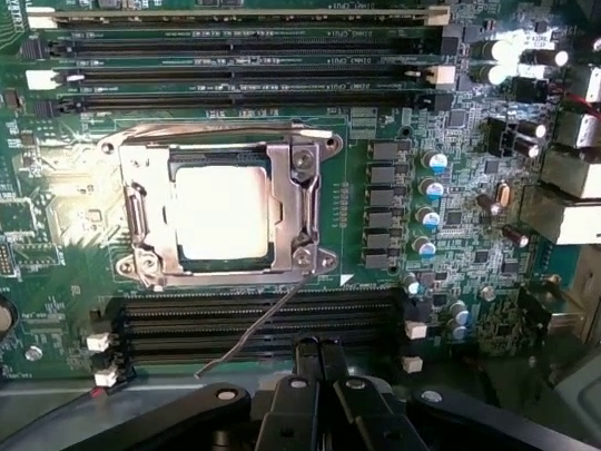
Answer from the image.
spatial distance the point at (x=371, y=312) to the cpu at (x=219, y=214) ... 9 centimeters
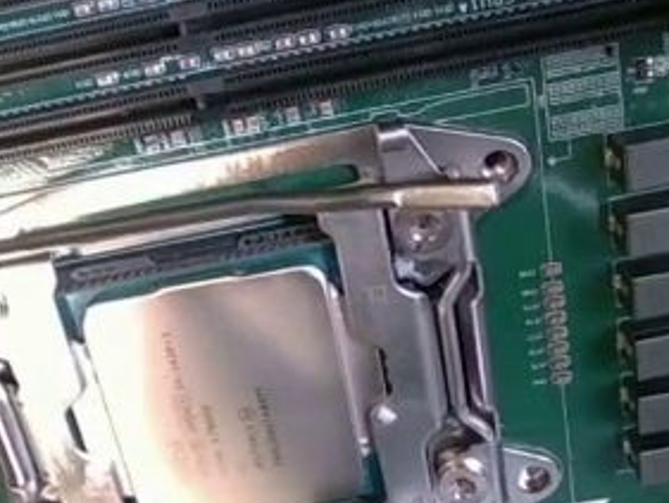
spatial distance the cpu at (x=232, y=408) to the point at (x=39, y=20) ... 6 centimeters
